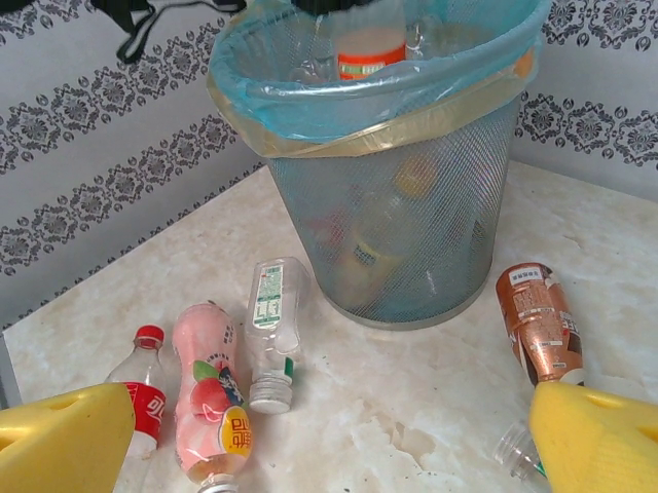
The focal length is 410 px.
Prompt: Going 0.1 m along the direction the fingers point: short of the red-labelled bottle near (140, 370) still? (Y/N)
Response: Y

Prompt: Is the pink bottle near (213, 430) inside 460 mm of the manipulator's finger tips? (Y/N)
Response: Y

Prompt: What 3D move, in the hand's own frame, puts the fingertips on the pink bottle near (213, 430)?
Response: left by 0.096 m, down by 0.207 m, forward by 0.167 m

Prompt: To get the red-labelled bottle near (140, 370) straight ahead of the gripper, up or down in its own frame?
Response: down

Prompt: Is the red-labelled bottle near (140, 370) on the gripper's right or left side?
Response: left

